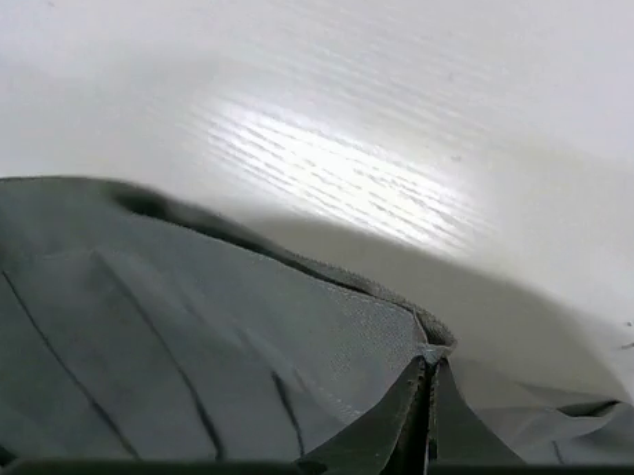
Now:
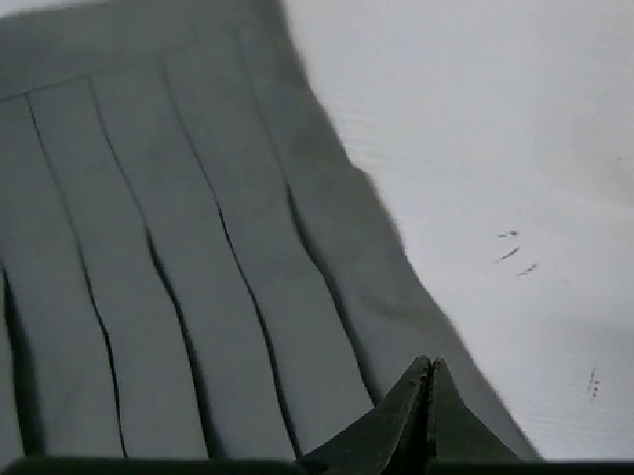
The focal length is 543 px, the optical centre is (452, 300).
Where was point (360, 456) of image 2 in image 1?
on the gripper
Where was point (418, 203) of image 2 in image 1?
[545, 266]
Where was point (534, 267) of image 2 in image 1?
out of view
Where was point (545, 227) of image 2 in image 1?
out of view
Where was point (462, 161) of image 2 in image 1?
[606, 233]
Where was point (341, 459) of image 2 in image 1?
on the gripper
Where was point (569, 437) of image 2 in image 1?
out of view
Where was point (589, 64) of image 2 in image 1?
out of view
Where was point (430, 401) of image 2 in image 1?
on the gripper
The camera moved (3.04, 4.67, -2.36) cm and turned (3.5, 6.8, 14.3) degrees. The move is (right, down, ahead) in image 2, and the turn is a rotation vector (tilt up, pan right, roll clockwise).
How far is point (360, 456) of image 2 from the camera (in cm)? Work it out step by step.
Match in image 1: it moves with the camera, so can't triangulate
Depth by eye ≈ 8.1 cm
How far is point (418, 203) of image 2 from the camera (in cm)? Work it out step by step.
Match in image 1: (545, 266)
Lens distortion: small
Without the rotation = (545, 266) rotated by (-3.5, -6.8, -14.3) degrees = (473, 285)
Parallax in y = 285 - 203 = 82 px
Pixels from centre = 285 - 300 = -15 px
Depth = (focal length · move down - pixels from centre · move ahead) / parallax = (543 · 4.67 - (-15) · (-2.36)) / 82 = (2535.81 - 35.4) / 82 = 2500.41 / 82 = 30.5 cm
